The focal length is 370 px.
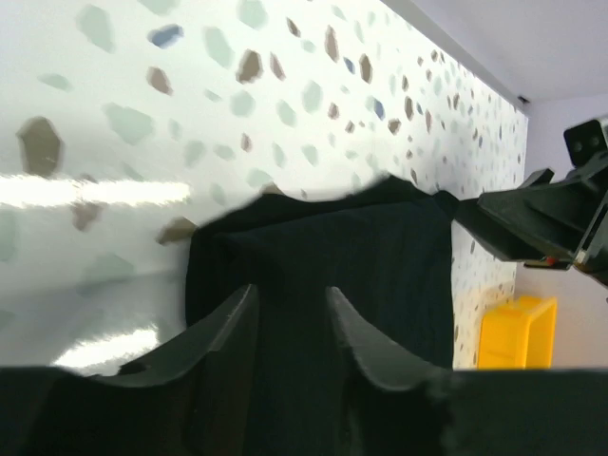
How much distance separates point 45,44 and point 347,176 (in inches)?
7.11

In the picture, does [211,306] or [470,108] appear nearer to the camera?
[211,306]

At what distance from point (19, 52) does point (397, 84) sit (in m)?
0.254

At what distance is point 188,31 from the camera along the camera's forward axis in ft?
0.540

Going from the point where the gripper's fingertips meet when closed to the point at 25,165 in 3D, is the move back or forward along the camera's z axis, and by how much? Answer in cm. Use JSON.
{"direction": "back", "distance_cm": 2.3}

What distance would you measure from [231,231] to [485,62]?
1.341 ft

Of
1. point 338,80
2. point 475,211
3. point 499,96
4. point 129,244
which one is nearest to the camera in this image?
point 129,244

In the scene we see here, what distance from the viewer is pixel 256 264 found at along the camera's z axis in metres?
0.188

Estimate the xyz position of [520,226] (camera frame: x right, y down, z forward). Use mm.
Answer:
(166, -4, 290)

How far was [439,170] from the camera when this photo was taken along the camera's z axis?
14.87 inches

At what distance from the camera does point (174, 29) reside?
0.523 ft

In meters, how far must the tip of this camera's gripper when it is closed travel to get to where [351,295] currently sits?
0.113

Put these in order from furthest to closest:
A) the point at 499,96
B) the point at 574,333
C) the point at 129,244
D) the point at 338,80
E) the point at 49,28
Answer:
1. the point at 574,333
2. the point at 499,96
3. the point at 338,80
4. the point at 129,244
5. the point at 49,28

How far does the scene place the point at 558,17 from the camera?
1.115 feet

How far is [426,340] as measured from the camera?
1.138ft

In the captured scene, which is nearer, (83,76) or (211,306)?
(83,76)

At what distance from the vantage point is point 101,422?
0.030 meters

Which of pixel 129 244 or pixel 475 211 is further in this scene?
pixel 475 211

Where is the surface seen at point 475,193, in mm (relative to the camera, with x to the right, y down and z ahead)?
(210, -48, 469)

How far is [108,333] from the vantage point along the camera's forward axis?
5.91 inches

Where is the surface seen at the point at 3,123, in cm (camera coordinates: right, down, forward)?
(-10.0, -3.5, 12.0)

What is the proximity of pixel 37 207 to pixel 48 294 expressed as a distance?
0.032m

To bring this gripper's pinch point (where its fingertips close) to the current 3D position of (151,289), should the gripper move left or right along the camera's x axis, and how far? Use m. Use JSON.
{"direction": "left", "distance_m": 0.062}

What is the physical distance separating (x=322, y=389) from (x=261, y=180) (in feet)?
0.586

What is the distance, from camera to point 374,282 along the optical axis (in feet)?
0.910

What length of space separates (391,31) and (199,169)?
8.18 inches

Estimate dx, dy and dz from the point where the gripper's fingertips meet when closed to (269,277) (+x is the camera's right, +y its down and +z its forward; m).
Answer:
(-0.013, 0.000, 0.047)
